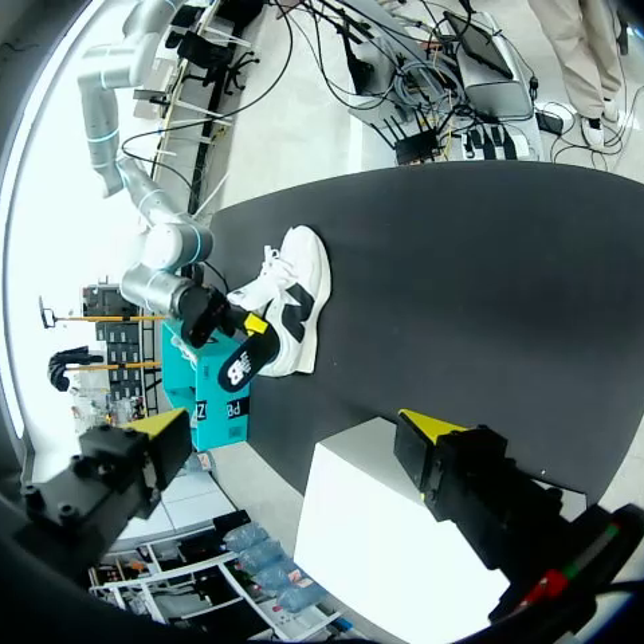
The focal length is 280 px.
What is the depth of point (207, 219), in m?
3.064
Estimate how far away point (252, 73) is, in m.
2.350
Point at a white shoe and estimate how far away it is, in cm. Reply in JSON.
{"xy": [293, 282], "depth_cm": 50.0}
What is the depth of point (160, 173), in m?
2.968
